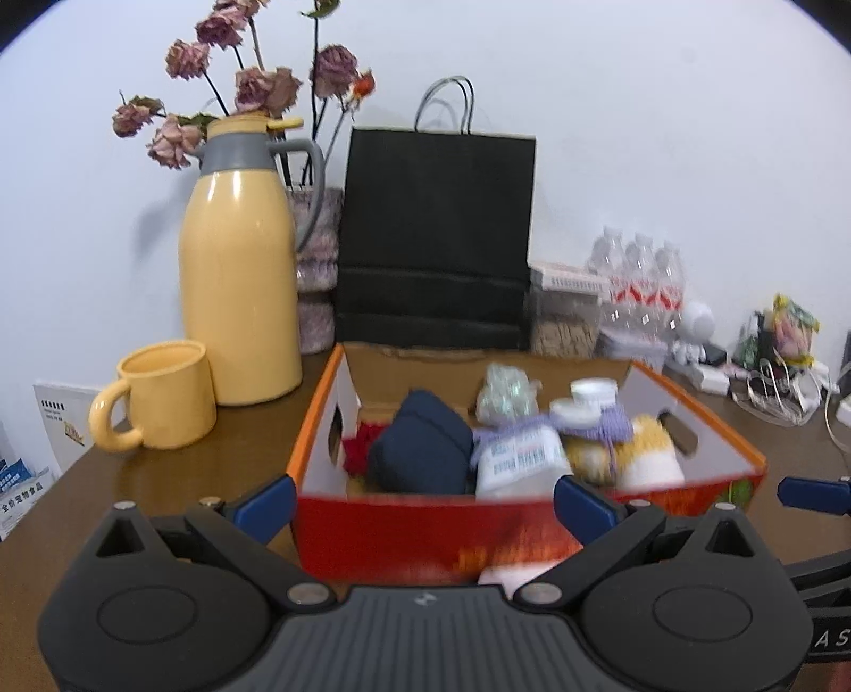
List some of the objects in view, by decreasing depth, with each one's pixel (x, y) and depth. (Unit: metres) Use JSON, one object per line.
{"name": "plastic water bottle", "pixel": [643, 273], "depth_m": 0.576}
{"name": "plastic water bottle", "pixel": [607, 258], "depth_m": 0.575}
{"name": "plastic water bottle", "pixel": [672, 276], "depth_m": 0.572}
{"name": "clear plastic container", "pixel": [564, 303], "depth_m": 0.510}
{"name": "black paper bag", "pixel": [434, 227], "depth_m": 0.491}
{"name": "clear plastic wrap", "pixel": [507, 395], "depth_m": 0.359}
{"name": "dried pink rose", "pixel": [283, 95], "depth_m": 0.349}
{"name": "dried pink rose", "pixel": [333, 73], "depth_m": 0.340}
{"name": "dried pink rose", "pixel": [170, 144], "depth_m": 0.326}
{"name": "dried pink rose", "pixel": [254, 85], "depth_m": 0.321}
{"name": "yellow mug", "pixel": [167, 387], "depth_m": 0.292}
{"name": "purple cloth", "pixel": [614, 426], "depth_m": 0.277}
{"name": "dark blue cloth", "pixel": [427, 447], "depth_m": 0.262}
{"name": "red cardboard box", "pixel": [341, 533], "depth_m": 0.186}

